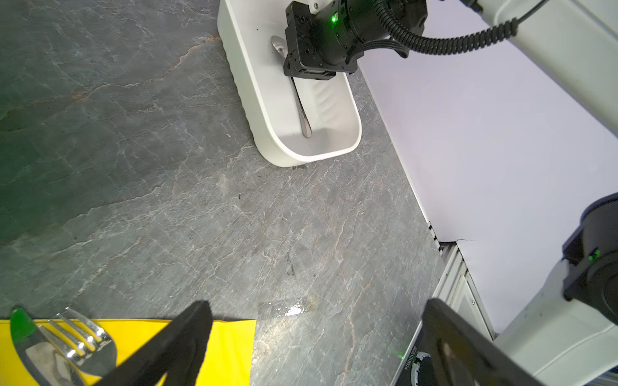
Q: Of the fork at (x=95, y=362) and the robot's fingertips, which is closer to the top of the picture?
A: The robot's fingertips.
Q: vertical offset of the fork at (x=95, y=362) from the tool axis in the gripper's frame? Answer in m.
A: 0.104 meters down.
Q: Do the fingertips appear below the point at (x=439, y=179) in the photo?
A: Yes.
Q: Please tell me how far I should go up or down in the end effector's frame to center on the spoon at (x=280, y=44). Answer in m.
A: 0.126 meters up.
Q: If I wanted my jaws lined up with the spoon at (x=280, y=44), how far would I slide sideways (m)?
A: 0.047 meters to the left.
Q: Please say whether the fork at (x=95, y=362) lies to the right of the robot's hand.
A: No.
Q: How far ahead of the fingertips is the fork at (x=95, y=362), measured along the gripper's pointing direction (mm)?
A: Approximately 37 millimeters.
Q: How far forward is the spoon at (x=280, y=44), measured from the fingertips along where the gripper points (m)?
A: Approximately 0.348 meters.
